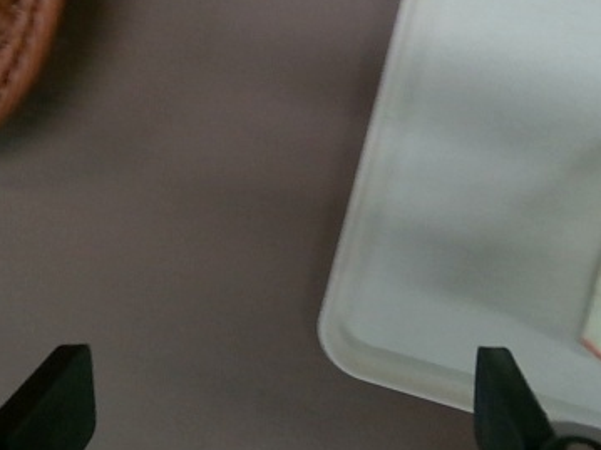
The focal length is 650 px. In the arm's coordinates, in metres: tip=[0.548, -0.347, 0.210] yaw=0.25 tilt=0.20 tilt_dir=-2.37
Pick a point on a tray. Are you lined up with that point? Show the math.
Tray: pixel (501, 154)
Where the gripper would land: (377, 144)
Gap right in the picture ≈ 0.067 m
Gap up in the picture ≈ -0.005 m
Picture right, in the arm's axes = (cos(yaw), sin(yaw)) = (cos(0.25), sin(0.25)) = (0.969, 0.247)
Picture up, in the arm's axes = (-sin(yaw), cos(yaw)) = (-0.247, 0.969)
Move = gap right * picture right + gap up * picture up = 0.067 * (0.969, 0.247) + (-0.005) * (-0.247, 0.969) = (0.066, 0.012) m
New position = tip + move = (0.548, -0.347) + (0.066, 0.012) = (0.614, -0.335) m
Length of the move = sqrt(0.066^2 + 0.012^2) = 0.067 m
Lined up (within 0.02 m)? 0.067 >= 0.02, so no
